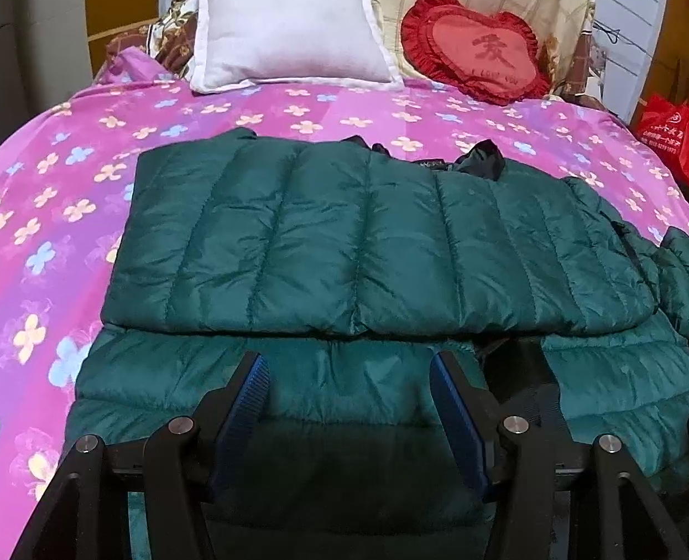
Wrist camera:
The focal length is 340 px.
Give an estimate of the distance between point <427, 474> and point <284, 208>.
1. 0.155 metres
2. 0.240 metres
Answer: 1
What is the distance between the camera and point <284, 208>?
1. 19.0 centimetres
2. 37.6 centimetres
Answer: 1
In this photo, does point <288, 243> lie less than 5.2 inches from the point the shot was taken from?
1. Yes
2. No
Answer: 2
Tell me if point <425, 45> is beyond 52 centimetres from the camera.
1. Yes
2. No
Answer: 1
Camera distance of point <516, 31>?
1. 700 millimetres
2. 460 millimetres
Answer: 1
